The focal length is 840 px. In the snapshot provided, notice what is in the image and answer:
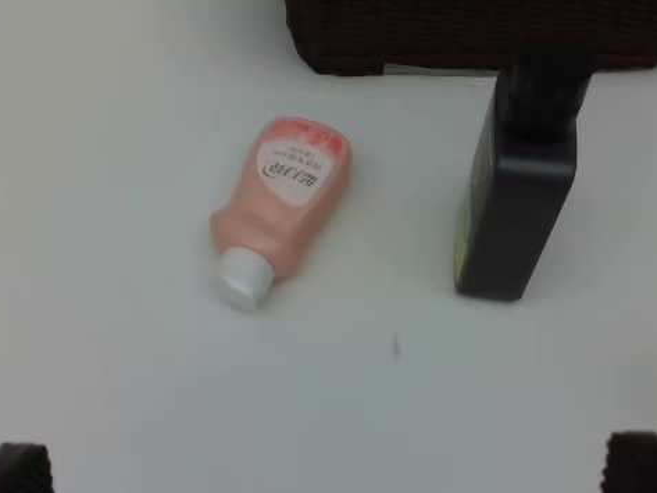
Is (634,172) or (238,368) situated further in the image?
(634,172)

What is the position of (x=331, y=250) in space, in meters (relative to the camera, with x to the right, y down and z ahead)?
(0.001, 0.002, 0.451)

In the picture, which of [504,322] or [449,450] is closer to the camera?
[449,450]

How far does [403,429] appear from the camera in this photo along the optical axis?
1.287 feet

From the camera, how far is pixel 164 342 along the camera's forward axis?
411 mm

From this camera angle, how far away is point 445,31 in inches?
19.67

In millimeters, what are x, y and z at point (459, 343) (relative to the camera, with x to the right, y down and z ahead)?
(65, 48, 421)

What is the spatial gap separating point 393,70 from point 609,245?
16.9 centimetres

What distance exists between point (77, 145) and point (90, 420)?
0.173 m

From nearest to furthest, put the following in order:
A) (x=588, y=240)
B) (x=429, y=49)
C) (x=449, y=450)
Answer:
(x=449, y=450) < (x=588, y=240) < (x=429, y=49)

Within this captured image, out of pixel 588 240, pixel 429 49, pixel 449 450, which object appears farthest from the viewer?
pixel 429 49

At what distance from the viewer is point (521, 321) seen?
431 mm

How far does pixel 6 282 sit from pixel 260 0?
26.0cm

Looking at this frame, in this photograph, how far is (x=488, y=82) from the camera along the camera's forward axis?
534mm

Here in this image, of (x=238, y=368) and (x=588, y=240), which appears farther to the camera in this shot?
(x=588, y=240)

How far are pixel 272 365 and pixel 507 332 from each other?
0.119 m

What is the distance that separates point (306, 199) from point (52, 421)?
0.536 feet

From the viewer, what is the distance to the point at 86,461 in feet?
1.226

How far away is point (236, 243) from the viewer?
414 millimetres

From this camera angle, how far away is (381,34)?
49.9 cm

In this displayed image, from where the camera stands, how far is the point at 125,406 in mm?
391

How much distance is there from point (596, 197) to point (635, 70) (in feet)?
0.368

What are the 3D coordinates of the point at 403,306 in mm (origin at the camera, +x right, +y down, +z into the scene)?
(38, 31, 432)
